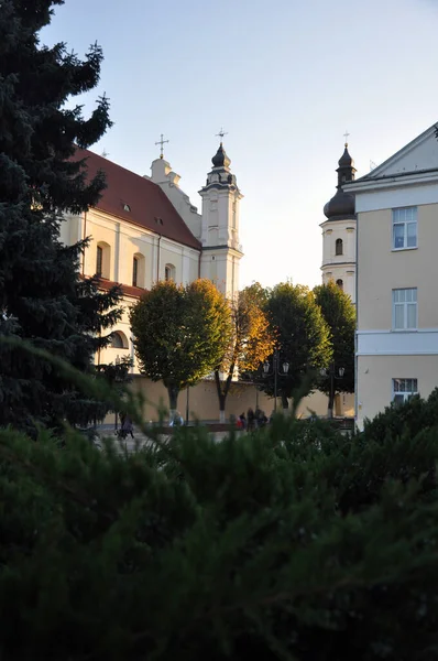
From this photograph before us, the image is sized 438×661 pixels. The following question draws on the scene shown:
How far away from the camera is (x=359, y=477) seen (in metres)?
3.22

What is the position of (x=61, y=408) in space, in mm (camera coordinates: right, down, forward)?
(-2749, 1350, 11852)

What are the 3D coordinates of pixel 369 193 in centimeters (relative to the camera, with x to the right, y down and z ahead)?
(549, -501, 2488)

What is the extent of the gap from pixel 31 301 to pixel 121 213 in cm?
3513

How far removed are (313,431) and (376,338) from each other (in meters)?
20.5

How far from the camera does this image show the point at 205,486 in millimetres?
2018

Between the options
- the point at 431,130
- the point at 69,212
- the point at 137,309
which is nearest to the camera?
the point at 69,212

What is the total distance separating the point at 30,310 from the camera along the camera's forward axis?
11656 millimetres

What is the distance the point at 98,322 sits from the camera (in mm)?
13328

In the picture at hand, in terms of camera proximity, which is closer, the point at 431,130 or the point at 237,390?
the point at 431,130

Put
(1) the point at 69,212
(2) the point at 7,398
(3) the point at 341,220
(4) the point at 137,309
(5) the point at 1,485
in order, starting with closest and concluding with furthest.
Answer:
(5) the point at 1,485
(2) the point at 7,398
(1) the point at 69,212
(4) the point at 137,309
(3) the point at 341,220

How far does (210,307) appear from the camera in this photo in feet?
127

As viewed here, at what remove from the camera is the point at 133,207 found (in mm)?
48281

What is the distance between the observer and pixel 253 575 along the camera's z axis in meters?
1.51

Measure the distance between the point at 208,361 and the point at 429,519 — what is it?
117ft

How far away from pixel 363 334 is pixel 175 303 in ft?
50.0

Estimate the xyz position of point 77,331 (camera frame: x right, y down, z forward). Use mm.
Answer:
(-2563, 10, 12344)

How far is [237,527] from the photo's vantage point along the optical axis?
1556 millimetres

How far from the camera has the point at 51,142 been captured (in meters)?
13.6

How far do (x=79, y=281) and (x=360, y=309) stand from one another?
14153mm

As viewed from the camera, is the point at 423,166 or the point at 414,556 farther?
the point at 423,166

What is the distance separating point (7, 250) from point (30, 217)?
1.10 meters

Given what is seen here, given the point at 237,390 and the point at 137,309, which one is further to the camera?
the point at 237,390
